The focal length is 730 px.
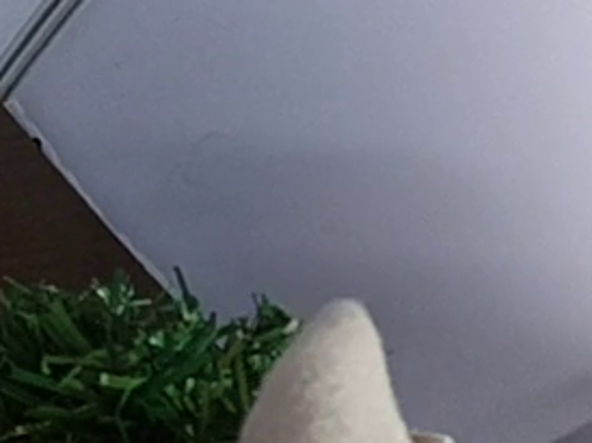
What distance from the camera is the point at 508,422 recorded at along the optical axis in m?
0.76

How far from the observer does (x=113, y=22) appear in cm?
79.9

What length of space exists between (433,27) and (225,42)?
0.731 ft

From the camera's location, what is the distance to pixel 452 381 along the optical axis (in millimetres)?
763

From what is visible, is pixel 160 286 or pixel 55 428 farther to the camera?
pixel 160 286

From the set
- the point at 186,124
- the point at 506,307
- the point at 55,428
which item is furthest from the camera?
the point at 186,124

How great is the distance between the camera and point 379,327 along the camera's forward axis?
77.3cm

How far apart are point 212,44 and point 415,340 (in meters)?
0.39

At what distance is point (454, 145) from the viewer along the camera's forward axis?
28.69 inches

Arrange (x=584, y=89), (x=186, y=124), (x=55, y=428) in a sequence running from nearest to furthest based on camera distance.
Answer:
(x=55, y=428)
(x=584, y=89)
(x=186, y=124)

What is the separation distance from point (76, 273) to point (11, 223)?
0.08m

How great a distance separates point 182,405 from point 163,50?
69.4 cm

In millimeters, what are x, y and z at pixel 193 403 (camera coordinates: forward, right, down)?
(146, -21, 37)

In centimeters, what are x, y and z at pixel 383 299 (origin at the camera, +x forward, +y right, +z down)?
(76.8, 9.3, 8.3)

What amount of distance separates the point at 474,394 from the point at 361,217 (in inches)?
9.03

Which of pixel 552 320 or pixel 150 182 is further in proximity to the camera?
pixel 150 182

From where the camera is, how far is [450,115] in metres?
0.73

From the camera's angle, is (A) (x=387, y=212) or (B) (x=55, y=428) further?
(A) (x=387, y=212)

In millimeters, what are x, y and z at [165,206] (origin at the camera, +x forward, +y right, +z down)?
(812, -147, -17)

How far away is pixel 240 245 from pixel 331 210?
10.9 cm

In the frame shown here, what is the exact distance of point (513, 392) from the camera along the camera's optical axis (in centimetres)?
75.1

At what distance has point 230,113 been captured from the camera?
0.78 m

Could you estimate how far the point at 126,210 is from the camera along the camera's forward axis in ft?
2.70
